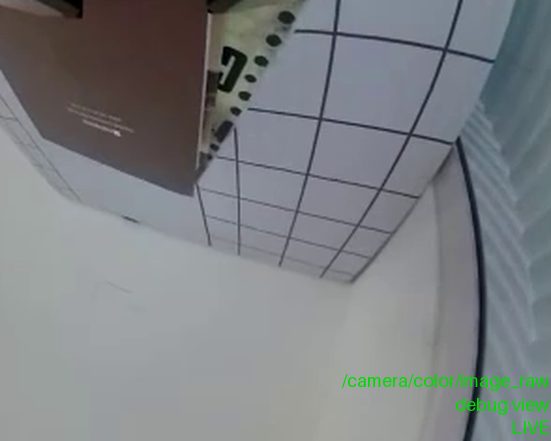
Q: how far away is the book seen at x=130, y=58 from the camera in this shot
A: Depth: 8.7 centimetres.
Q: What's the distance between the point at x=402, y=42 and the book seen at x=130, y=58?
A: Best guess: 15.3 centimetres.
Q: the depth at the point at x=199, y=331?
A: I'd say 43.7 centimetres.
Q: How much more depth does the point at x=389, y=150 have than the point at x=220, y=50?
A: My estimate is 9.5 centimetres.
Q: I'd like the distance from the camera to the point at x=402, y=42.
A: Somewhere near 15.3 centimetres.
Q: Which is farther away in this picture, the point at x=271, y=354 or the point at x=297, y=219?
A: The point at x=271, y=354 is the farther one.
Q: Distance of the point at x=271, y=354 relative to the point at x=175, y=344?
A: Close to 14.2 centimetres.
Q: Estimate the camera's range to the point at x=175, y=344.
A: Looks like 42.4 centimetres.
